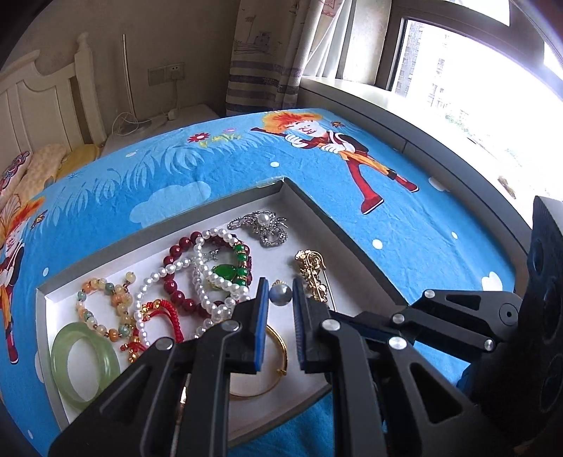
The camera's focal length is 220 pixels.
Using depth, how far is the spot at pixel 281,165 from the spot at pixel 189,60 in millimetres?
around 904 millimetres
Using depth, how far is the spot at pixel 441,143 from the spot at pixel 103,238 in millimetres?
around 541 millimetres
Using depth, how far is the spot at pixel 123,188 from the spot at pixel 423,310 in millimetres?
around 351 millimetres
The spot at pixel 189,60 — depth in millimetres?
around 695 millimetres
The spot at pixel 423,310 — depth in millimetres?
around 111 millimetres
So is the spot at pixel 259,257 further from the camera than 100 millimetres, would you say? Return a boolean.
true
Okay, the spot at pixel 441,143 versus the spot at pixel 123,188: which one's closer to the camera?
the spot at pixel 123,188
